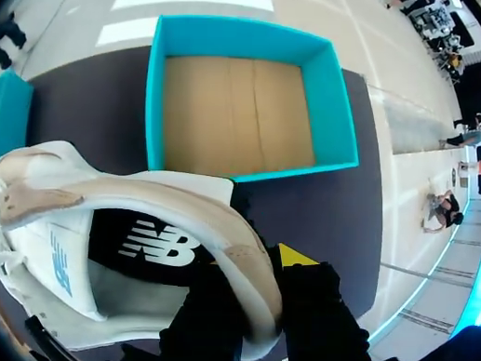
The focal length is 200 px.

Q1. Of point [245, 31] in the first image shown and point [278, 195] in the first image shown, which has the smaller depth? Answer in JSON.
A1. {"value": "point [245, 31] in the first image shown"}

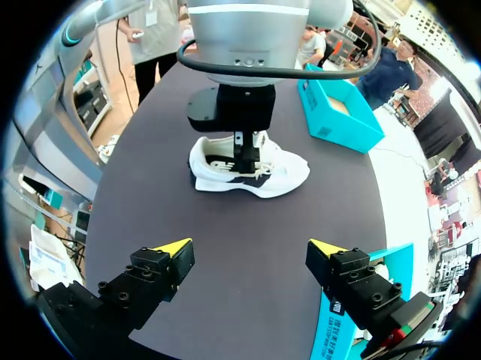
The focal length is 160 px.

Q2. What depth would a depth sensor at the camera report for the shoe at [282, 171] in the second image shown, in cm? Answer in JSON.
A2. {"value_cm": 34.4}

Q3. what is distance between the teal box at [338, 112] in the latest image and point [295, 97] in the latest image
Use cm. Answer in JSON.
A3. {"value_cm": 27.5}

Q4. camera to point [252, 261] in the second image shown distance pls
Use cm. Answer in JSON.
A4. {"value_cm": 31.9}

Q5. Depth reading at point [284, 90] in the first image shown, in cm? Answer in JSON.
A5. {"value_cm": 44.4}

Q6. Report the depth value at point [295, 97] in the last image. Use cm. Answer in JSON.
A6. {"value_cm": 60.3}

